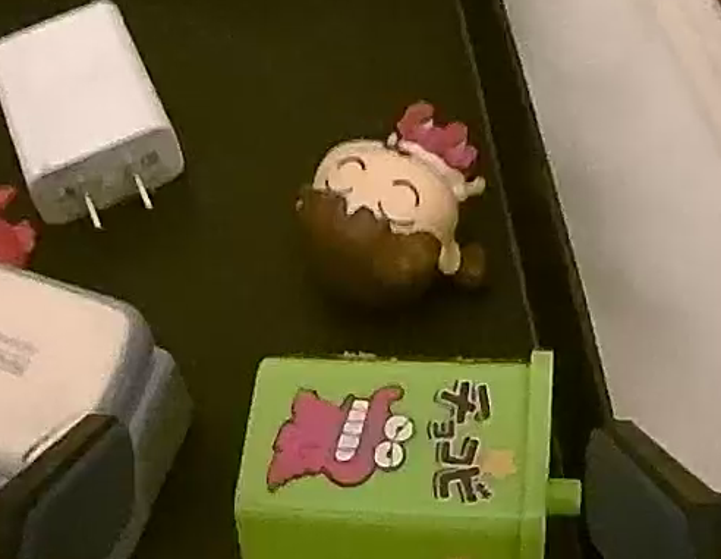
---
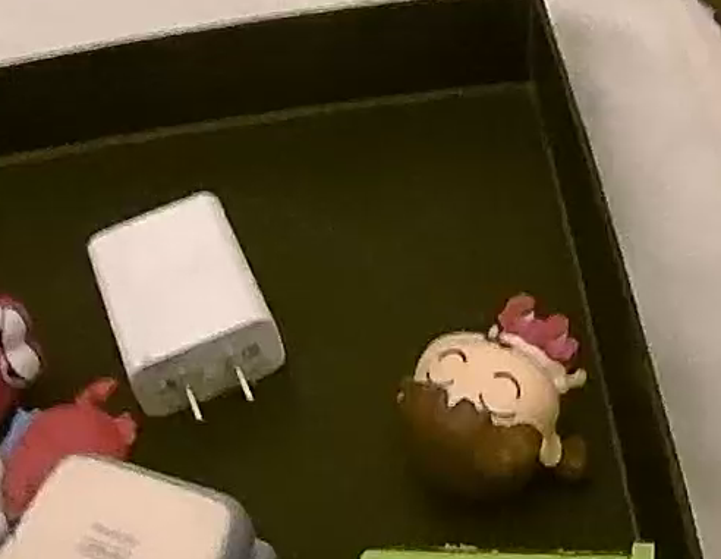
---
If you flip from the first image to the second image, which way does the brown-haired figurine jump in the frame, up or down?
down
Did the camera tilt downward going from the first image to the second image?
no
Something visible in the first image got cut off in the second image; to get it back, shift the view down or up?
down
